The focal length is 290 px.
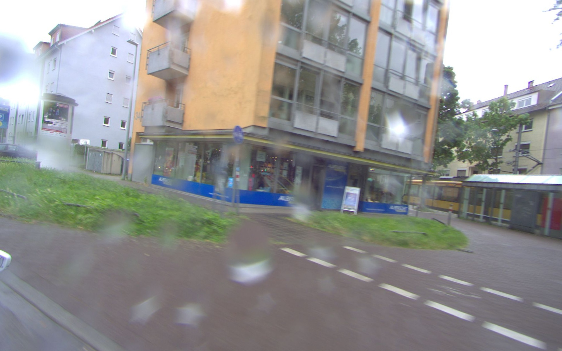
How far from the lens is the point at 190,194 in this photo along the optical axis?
1381cm

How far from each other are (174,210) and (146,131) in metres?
9.84

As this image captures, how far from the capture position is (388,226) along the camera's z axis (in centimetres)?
997

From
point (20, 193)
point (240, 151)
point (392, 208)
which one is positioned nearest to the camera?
point (20, 193)

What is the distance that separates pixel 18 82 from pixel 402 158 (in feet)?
214

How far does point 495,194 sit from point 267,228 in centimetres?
1672

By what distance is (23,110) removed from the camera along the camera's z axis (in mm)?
44785

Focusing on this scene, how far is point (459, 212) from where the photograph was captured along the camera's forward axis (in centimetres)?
2053

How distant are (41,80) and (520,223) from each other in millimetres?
52608

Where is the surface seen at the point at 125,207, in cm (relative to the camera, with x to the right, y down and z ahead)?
(-392, 59, 721)

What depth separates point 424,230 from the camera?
10.2 meters

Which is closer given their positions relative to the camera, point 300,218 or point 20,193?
point 20,193

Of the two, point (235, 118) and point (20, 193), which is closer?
point (20, 193)

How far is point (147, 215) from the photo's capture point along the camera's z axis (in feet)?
21.2

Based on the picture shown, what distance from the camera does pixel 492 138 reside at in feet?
117

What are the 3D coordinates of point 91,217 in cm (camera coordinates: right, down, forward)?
(-388, 66, 588)

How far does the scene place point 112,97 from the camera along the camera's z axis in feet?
117

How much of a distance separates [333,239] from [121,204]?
5.87 m

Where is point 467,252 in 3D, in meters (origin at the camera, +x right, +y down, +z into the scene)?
(5.70, 2.04, 8.88)

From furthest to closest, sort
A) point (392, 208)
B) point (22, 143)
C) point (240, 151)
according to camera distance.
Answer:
1. point (22, 143)
2. point (392, 208)
3. point (240, 151)

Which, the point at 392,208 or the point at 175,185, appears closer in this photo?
the point at 175,185

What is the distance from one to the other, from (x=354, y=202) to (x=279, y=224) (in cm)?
592

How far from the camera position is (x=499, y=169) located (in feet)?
119
